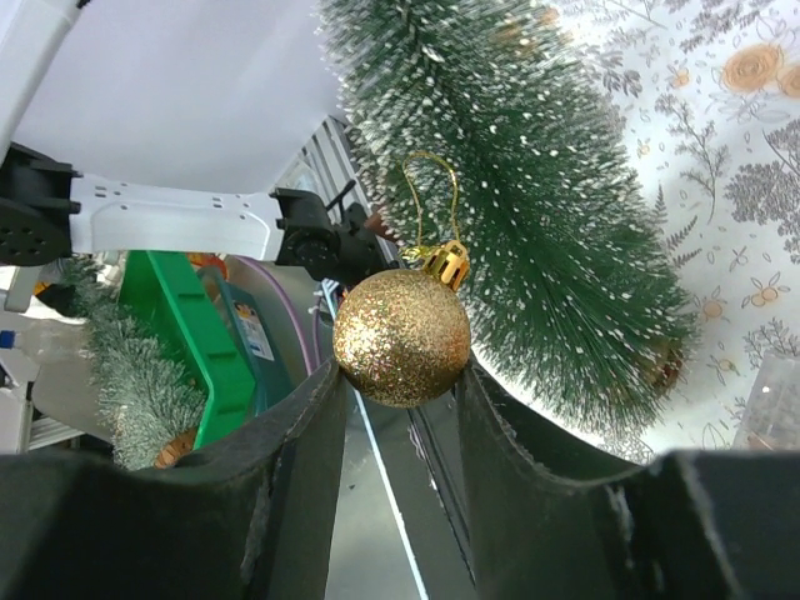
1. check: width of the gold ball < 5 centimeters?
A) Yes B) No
A) Yes
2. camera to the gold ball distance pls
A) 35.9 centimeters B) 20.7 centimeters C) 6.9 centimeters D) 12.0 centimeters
D) 12.0 centimeters
